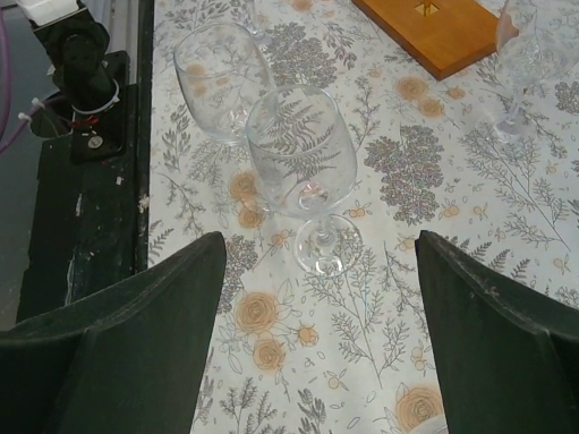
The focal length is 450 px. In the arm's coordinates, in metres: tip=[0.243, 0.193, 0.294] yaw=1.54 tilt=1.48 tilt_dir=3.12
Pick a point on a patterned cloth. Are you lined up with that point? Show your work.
Patterned cloth: at (320, 364)
Spot straight below the gripper: (355, 394)
Gap right in the picture ≈ -0.031 m
Gap up in the picture ≈ 0.025 m
Picture right, in the arm's axes = (cos(yaw), sin(yaw)) = (cos(1.54), sin(1.54)) = (0.031, 1.000)
Picture up, in the arm's axes = (-sin(yaw), cos(yaw)) = (-1.000, 0.031)
Move = gap right × picture right + gap up × picture up = -0.031 × (0.031, 1.000) + 0.025 × (-1.000, 0.031) = (-0.026, -0.030) m
New position = tip + move = (0.243, 0.193) + (-0.026, -0.030) = (0.217, 0.163) m
Distance to move = √((-0.026)² + (-0.030)²) = 0.040 m
Lined up (within 0.02 m)? 0.040 ≥ 0.02, so no
